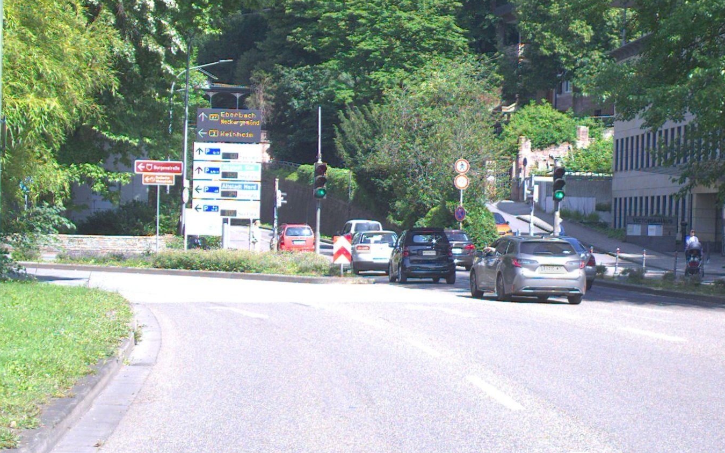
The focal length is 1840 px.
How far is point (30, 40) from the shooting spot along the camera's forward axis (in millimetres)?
32174

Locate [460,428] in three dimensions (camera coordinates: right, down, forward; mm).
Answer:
(733, 1498, 13737)

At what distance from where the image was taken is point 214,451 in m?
12.3

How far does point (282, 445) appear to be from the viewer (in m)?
12.6

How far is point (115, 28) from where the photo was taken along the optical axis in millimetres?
38316

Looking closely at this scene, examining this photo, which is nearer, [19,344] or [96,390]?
[96,390]

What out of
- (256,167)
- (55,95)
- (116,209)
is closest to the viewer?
(55,95)

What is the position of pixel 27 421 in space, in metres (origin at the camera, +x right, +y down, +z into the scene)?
(-2.23, 1.29, 12.31)

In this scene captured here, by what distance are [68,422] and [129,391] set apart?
3808 mm

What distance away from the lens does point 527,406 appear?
49.8 feet

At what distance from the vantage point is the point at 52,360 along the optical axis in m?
16.3

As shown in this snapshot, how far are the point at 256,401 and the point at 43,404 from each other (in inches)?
103

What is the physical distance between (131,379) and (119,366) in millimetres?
501

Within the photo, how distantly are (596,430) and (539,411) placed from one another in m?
1.42

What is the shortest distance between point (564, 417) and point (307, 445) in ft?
8.71

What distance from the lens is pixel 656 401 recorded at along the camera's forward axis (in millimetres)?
15631

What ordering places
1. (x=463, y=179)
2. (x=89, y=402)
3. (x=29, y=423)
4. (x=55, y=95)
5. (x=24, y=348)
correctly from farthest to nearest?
(x=463, y=179) > (x=55, y=95) > (x=24, y=348) > (x=89, y=402) > (x=29, y=423)

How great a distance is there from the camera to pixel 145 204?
79.9 meters

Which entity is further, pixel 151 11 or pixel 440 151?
pixel 440 151

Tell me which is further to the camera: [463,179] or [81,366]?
[463,179]

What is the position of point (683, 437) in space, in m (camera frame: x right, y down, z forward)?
(2.28, 1.49, 12.97)

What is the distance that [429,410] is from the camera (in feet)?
49.3

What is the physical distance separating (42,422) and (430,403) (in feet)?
14.0
